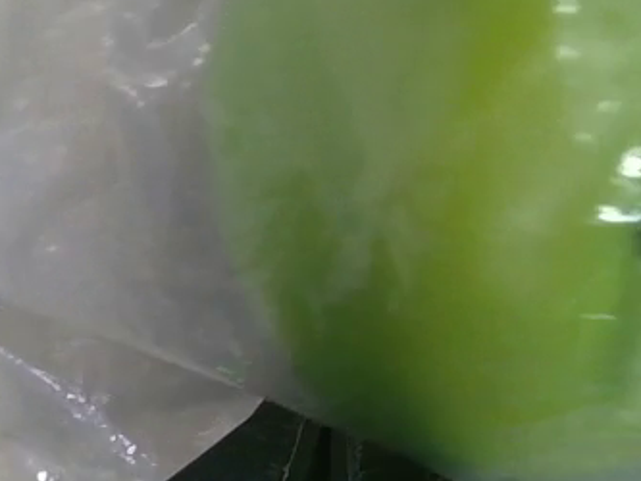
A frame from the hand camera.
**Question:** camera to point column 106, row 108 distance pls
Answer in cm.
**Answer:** 12.2 cm

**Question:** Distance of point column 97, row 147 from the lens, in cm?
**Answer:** 12.4 cm

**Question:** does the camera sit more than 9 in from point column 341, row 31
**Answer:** No

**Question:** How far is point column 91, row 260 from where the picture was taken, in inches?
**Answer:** 5.2 in

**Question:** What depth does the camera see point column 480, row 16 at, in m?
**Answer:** 0.089 m

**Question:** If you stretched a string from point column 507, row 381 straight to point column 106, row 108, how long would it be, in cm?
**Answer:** 6.9 cm

